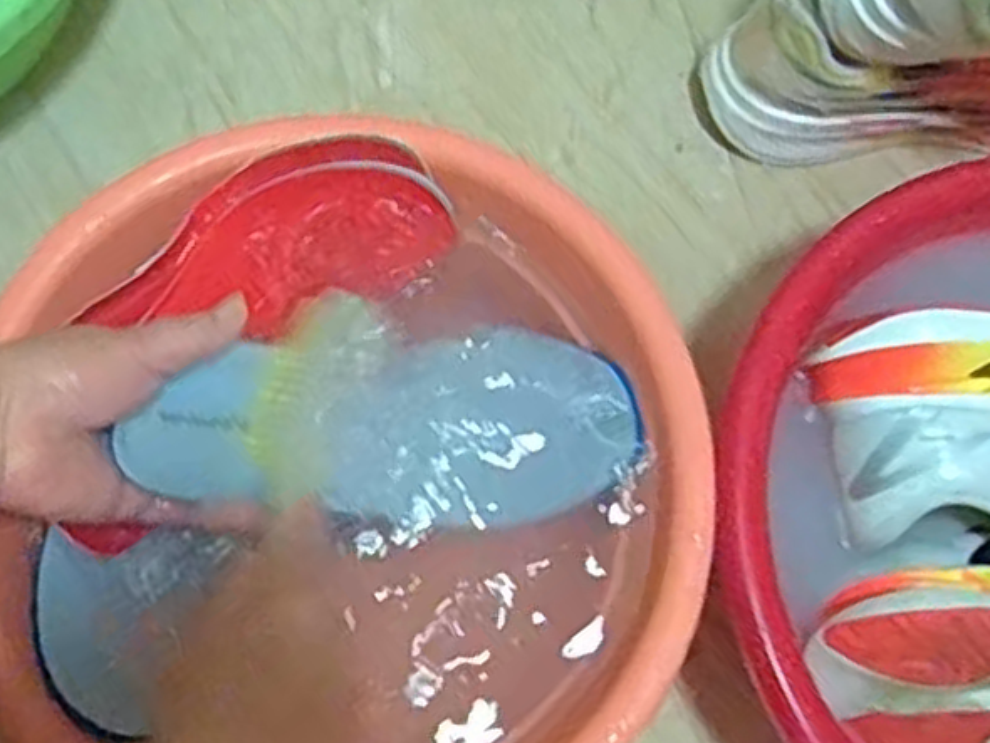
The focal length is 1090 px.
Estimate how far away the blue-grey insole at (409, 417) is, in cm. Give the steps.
Endpoints: (113, 430), (645, 443)
Real size ≈ 25.2 cm
Apparent size = √((645 - 113)² + (443 - 430)²) = 532 px
Distance from the camera = focal length · real size / apparent size = 1090 · 25.2 / 532 = 51.6 cm
